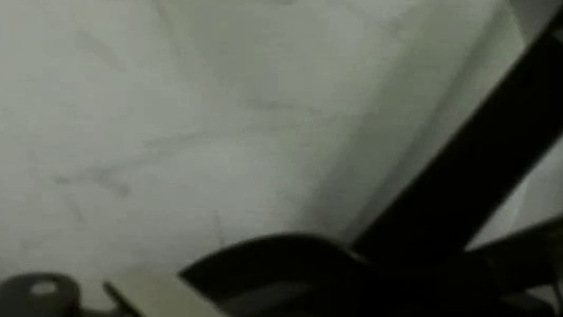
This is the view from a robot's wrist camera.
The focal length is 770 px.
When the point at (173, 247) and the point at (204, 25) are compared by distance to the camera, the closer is the point at (204, 25).
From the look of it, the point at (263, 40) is 0.15 m from the camera.
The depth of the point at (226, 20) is 0.15 m.
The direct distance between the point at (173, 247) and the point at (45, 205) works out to 0.04 m.
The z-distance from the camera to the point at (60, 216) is 0.19 m.
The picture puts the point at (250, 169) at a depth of 0.16 m.
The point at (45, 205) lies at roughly 0.19 m from the camera.
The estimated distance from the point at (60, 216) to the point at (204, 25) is 0.07 m.
